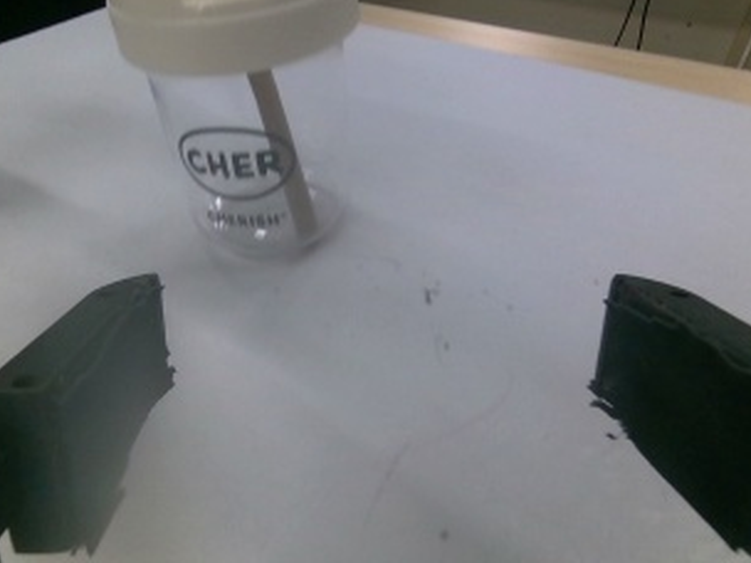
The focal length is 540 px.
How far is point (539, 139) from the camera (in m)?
0.28
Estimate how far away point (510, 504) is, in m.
0.14
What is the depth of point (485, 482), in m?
0.15
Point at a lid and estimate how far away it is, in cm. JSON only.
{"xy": [208, 23], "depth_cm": 15.2}
